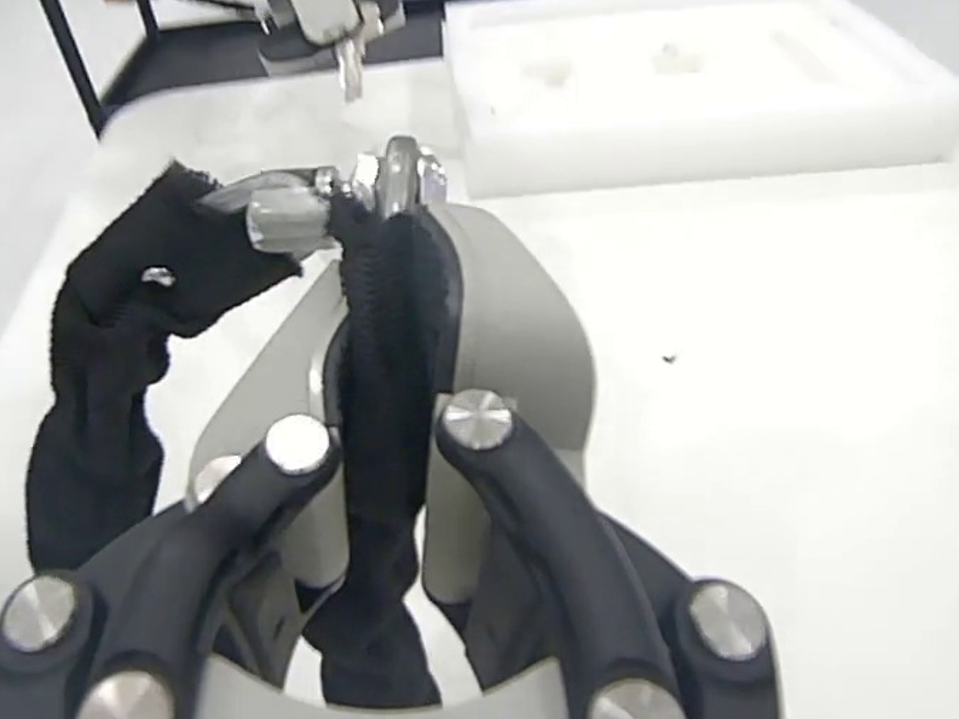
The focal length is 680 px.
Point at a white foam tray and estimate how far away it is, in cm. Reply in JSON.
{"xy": [751, 76], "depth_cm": 42.3}
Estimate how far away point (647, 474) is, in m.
0.27
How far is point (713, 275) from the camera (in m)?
0.35
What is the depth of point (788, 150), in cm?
39.8
